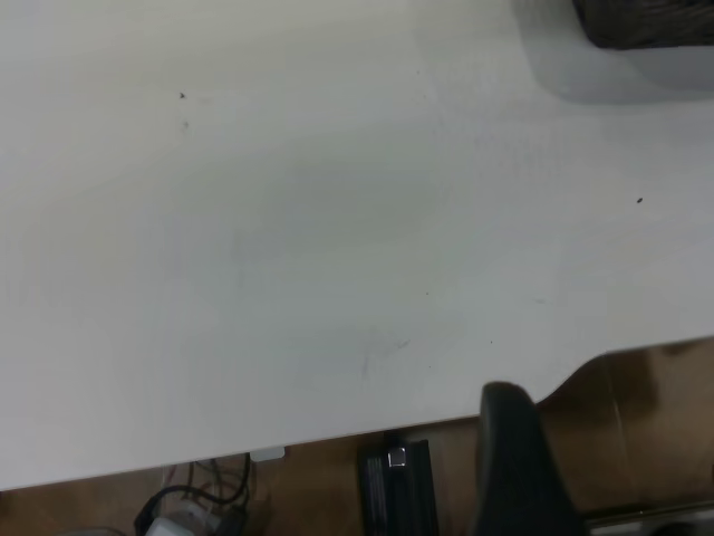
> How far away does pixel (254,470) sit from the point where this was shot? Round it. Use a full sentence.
Along the camera's viewing axis, pixel (254,470) is 121cm out.
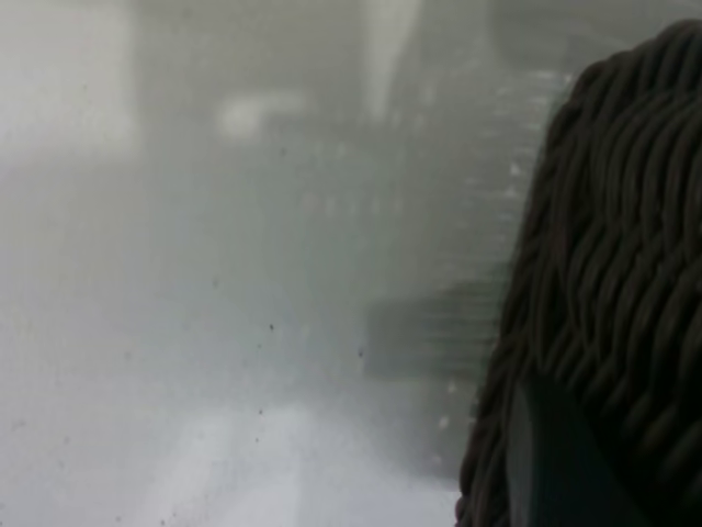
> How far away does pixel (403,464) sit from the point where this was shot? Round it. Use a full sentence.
Along the camera's viewing axis, pixel (403,464) is 20cm out.
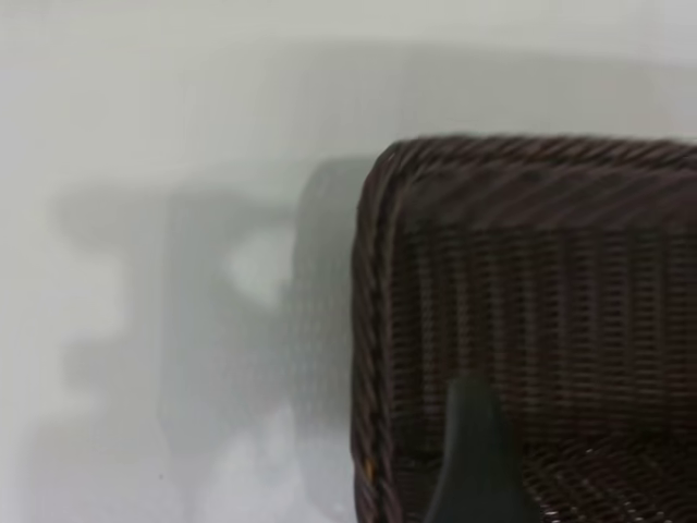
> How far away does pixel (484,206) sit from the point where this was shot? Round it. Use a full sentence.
Along the camera's viewing axis, pixel (484,206) is 35cm out.
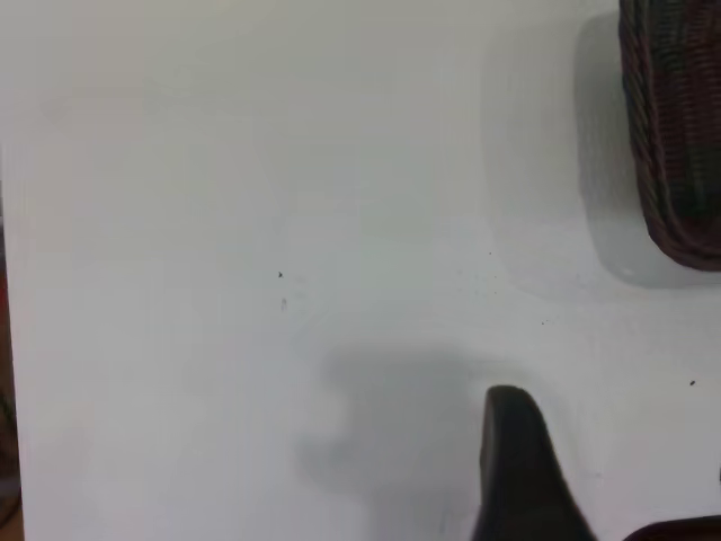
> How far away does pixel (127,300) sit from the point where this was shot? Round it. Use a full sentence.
Along the camera's viewing axis, pixel (127,300) is 53cm out.
